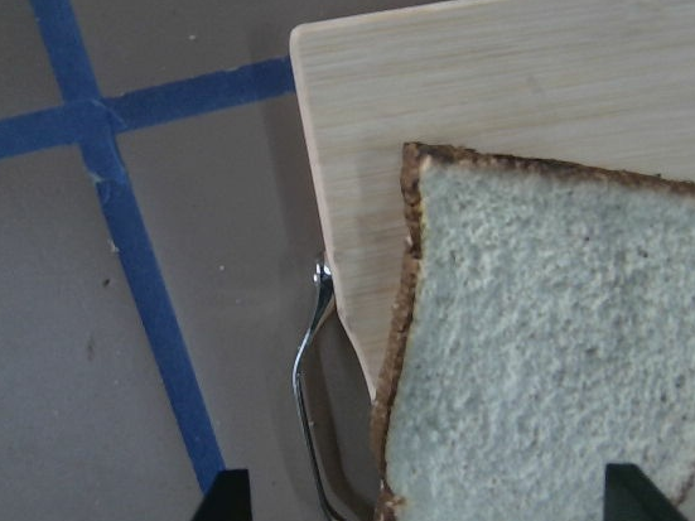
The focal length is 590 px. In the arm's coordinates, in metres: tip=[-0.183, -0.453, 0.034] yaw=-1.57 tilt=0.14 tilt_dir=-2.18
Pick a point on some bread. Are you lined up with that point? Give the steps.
Bread: at (566, 368)
Spot straight below the gripper: (418, 466)
Offset right in the image ≈ 0.042 m
Offset up in the image ≈ 0.027 m
Image right, in the arm's axes = (cos(yaw), sin(yaw)) = (cos(-1.57), sin(-1.57)) = (0.001, -1.000)
Image up, in the arm's axes = (-sin(yaw), cos(yaw)) = (1.000, 0.001)
Move = offset right × image right + offset up × image up = 0.042 × (0.001, -1.000) + 0.027 × (1.000, 0.001) = (0.027, -0.042) m
Target = tip + move = (-0.183, -0.453) + (0.027, -0.042) = (-0.156, -0.495) m
Distance to move = √(0.027² + (-0.042)²) = 0.050 m
Lined up (within 0.02 m)? 0.050 ≥ 0.02, so no
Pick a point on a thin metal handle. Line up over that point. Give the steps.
Thin metal handle: at (299, 380)
Spot straight below the gripper: (418, 466)
Offset right in the image ≈ -0.033 m
Offset up in the image ≈ 0.016 m
Image right, in the arm's axes = (cos(yaw), sin(yaw)) = (cos(-1.57), sin(-1.57)) = (0.001, -1.000)
Image up, in the arm's axes = (-sin(yaw), cos(yaw)) = (1.000, 0.001)
Move = offset right × image right + offset up × image up = -0.033 × (0.001, -1.000) + 0.016 × (1.000, 0.001) = (0.016, 0.033) m
Target = tip + move = (-0.183, -0.453) + (0.016, 0.033) = (-0.167, -0.420) m
Distance to move = √(0.016² + 0.033²) = 0.037 m
Lined up to begin with (within 0.02 m)? 0.037 ≥ 0.02, so no
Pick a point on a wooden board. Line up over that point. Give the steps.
Wooden board: at (541, 91)
Spot straight below the gripper: (418, 466)
Offset right in the image ≈ 0.038 m
Offset up in the image ≈ 0.103 m
Image right, in the arm's axes = (cos(yaw), sin(yaw)) = (cos(-1.57), sin(-1.57)) = (0.001, -1.000)
Image up, in the arm's axes = (-sin(yaw), cos(yaw)) = (1.000, 0.001)
Move = offset right × image right + offset up × image up = 0.038 × (0.001, -1.000) + 0.103 × (1.000, 0.001) = (0.103, -0.038) m
Target = tip + move = (-0.183, -0.453) + (0.103, -0.038) = (-0.080, -0.491) m
Distance to move = √(0.103² + (-0.038)²) = 0.110 m
Lined up to begin with (within 0.02 m)? 0.110 ≥ 0.02, so no
